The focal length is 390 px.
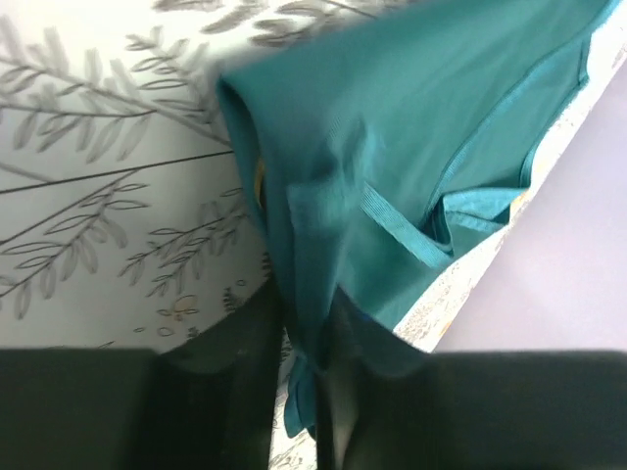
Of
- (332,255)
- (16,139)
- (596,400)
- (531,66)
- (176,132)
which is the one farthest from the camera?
(531,66)

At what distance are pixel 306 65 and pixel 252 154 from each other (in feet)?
0.09

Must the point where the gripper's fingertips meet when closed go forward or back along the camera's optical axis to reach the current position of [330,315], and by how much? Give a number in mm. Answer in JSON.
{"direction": "back", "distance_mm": 46}

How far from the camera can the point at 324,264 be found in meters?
0.11

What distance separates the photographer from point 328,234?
0.359ft

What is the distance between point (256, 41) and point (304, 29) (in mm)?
15

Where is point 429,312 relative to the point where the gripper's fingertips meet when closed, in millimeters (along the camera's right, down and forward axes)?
(136, 63, 269)

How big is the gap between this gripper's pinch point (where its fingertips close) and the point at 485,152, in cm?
15.4

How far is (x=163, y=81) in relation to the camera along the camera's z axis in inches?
3.02

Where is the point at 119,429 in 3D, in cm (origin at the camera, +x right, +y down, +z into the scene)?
(-1.5, 1.5, 3.0)

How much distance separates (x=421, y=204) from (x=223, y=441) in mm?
172

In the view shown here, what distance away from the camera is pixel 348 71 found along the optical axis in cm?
10.8

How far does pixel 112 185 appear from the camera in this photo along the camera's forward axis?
81 millimetres

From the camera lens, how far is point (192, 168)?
0.307 ft

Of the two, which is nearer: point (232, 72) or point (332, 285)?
point (232, 72)

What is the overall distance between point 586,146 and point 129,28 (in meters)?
0.57

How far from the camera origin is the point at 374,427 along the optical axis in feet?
0.16

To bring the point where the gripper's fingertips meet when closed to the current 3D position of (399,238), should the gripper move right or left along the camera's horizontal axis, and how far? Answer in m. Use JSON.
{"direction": "right", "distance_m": 0.049}

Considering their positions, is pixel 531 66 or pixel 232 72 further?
pixel 531 66

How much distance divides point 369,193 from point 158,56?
10.1cm

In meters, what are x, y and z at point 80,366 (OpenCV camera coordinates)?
(-0.020, 0.011, 0.033)

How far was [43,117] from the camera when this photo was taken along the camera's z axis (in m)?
0.07

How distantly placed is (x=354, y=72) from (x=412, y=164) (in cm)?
7.1

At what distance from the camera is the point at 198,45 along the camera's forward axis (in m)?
0.08

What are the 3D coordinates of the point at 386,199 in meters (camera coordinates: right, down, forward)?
(0.036, -0.017, 0.170)

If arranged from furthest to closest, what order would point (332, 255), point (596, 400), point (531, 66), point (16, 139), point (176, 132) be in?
point (531, 66), point (332, 255), point (176, 132), point (16, 139), point (596, 400)

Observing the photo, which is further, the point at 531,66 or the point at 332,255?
the point at 531,66
